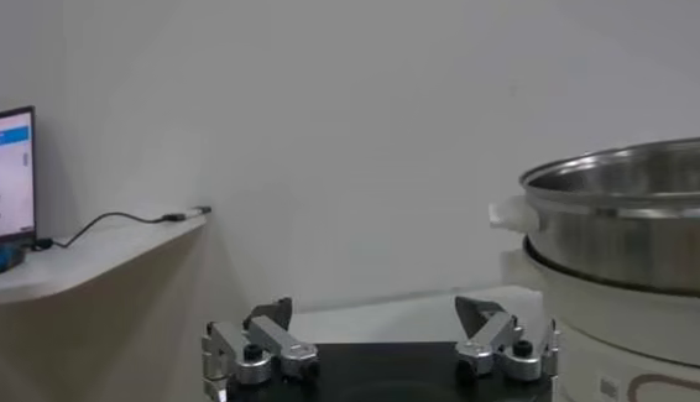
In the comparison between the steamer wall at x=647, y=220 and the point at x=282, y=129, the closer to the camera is the steamer wall at x=647, y=220.
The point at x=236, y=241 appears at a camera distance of 0.755 metres.
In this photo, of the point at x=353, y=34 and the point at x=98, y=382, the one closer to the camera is the point at x=353, y=34.
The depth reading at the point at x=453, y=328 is 0.595 metres.
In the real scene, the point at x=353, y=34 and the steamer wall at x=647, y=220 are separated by 0.520 metres, point to point.
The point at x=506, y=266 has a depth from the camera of 0.424 metres.
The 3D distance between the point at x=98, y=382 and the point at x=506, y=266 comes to 0.869 metres.
